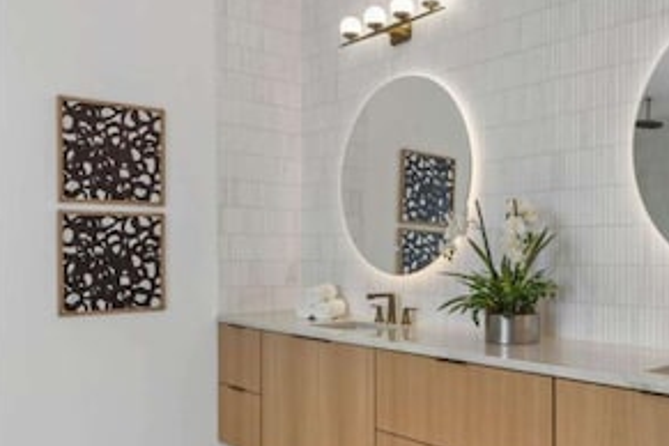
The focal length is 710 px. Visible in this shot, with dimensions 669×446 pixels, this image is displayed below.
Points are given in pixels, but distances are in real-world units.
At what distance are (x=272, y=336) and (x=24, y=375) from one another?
1.14 meters

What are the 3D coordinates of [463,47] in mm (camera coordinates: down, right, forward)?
(-829, 623, 3327)

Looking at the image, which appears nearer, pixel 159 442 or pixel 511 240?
pixel 511 240

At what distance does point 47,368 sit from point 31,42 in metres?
1.55

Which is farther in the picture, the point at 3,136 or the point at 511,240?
the point at 3,136

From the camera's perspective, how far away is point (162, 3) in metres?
4.02

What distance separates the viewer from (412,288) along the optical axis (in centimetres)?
356

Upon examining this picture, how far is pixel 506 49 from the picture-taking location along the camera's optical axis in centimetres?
309

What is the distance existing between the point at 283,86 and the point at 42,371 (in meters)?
2.06

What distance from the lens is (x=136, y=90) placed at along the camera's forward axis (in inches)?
154

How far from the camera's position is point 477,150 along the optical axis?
321cm

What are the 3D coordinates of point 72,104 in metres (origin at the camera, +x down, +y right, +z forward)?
(-0.56, -1.23, 3.70)

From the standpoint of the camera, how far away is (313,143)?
4.36m

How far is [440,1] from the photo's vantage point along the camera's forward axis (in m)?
3.43

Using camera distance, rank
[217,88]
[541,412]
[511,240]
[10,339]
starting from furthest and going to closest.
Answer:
[217,88], [10,339], [511,240], [541,412]

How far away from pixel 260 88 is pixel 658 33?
247 cm

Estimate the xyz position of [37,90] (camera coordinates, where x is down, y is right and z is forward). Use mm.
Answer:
(-612, -1357, 3638)

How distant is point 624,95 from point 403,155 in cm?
129

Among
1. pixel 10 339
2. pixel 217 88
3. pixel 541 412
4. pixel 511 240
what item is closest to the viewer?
pixel 541 412

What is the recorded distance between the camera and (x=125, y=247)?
3.84 m

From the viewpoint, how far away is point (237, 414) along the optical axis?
3.90 meters

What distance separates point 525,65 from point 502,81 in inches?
5.6

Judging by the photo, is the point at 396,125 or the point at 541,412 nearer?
the point at 541,412
